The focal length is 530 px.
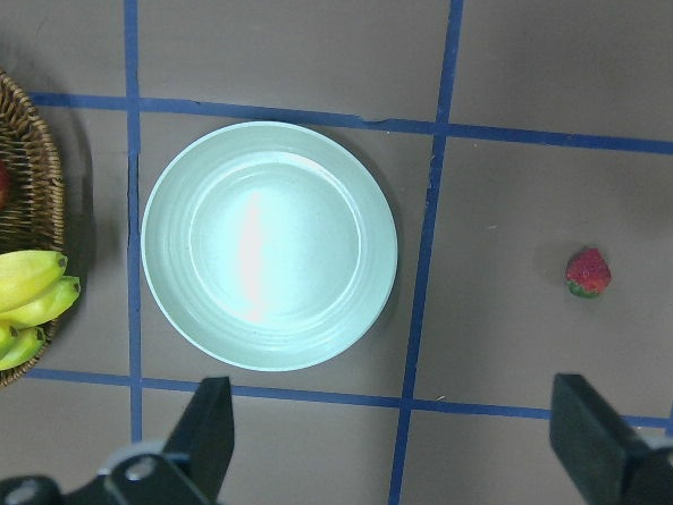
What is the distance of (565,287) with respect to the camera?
1.424 ft

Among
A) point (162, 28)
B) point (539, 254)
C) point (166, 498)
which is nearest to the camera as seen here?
point (166, 498)

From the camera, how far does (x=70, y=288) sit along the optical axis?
0.387m

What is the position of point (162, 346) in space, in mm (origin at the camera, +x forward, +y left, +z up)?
(460, 149, -81)

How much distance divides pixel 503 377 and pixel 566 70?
254mm

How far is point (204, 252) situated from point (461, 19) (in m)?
0.265

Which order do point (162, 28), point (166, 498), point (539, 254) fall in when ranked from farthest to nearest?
point (539, 254)
point (162, 28)
point (166, 498)

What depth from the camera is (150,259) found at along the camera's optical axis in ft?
1.367

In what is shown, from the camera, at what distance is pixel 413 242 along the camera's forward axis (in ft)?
1.411

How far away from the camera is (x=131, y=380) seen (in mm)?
469

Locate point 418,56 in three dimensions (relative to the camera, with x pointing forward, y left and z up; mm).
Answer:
(397, -61, 147)

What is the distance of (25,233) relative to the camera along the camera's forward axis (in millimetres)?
430

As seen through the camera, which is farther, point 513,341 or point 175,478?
point 513,341

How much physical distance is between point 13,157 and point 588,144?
1.468 feet

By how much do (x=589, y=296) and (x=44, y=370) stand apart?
462 mm

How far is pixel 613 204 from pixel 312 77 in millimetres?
257

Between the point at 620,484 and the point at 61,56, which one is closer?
the point at 620,484

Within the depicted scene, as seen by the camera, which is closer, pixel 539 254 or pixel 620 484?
pixel 620 484

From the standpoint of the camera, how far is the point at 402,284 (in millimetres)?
439

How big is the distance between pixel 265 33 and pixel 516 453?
0.413 m

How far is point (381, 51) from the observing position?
1.304ft

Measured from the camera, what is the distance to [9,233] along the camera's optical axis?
43.4 cm

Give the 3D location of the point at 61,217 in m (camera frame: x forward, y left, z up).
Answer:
(0.403, 0.205, 0.026)
